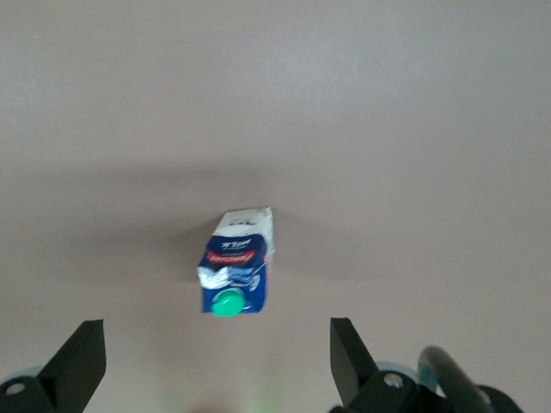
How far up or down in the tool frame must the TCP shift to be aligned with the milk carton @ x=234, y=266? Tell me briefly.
You'd move 51 millimeters down.
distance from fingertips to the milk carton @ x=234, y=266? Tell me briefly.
Distance from the fingertips to the milk carton @ x=234, y=266: 238 millimeters.
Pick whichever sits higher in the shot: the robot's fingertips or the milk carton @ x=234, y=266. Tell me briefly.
In the shot, the milk carton @ x=234, y=266 appears higher than the robot's fingertips.
